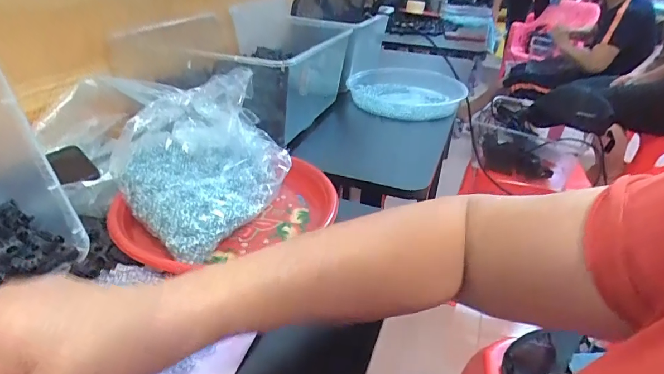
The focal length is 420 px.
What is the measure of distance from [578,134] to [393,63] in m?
0.575

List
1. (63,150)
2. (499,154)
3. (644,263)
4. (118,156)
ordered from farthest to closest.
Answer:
(499,154), (63,150), (118,156), (644,263)

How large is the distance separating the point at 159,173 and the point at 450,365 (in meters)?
0.974

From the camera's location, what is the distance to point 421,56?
1201 mm

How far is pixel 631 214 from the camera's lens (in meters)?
0.228

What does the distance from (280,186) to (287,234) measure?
0.075m

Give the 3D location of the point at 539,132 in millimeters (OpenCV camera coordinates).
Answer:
(614, -161, 1234)

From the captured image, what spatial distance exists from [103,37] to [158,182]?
24.7 cm

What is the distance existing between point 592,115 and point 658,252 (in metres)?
1.170

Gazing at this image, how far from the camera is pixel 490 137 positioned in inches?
52.52

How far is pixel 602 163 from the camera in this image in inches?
45.21

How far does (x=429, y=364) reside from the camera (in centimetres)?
112.8

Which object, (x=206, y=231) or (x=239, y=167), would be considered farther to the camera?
(x=239, y=167)

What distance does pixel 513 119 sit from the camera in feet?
4.029

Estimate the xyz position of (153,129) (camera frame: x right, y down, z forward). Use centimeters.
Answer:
(-21.4, -6.9, 49.8)

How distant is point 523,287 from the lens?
30.1 cm

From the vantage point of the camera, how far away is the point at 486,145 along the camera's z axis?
1.348 metres

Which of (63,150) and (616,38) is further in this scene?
(616,38)

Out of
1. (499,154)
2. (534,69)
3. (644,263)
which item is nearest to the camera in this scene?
(644,263)

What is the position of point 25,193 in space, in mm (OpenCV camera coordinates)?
(-274, 6, 372)

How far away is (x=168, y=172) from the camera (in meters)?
0.464

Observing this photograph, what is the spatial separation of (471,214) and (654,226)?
10.9 centimetres

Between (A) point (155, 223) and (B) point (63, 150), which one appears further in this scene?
(B) point (63, 150)
